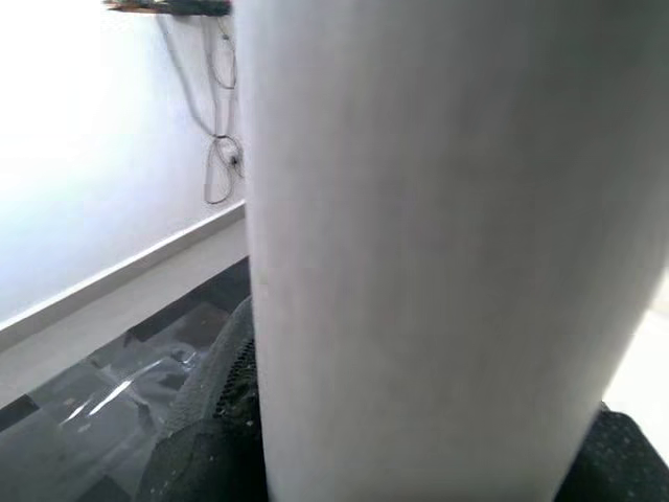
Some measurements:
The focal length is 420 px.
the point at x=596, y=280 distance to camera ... 47 mm
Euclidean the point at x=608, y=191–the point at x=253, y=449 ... 55 mm
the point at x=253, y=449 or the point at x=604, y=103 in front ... the point at x=604, y=103
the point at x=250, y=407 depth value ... 62 mm
